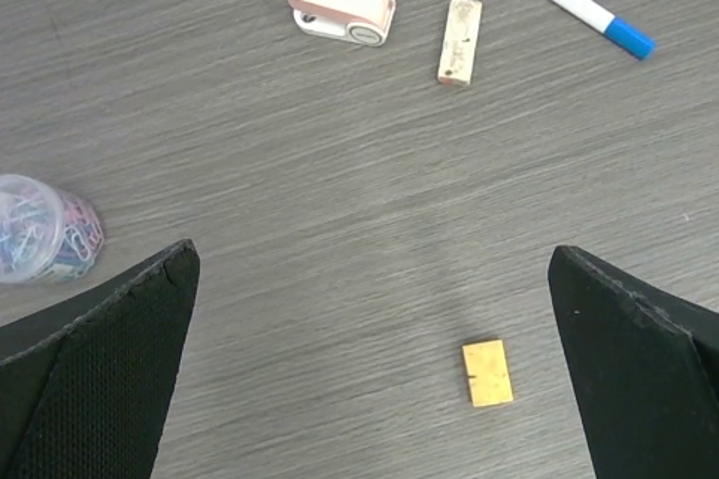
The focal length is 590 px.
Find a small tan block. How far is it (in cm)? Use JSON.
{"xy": [485, 358], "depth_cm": 31.3}
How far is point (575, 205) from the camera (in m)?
0.341
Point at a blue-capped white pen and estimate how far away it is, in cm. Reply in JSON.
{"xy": [615, 29], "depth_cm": 35.6}
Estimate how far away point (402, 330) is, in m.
0.333
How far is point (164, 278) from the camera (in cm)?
12.6
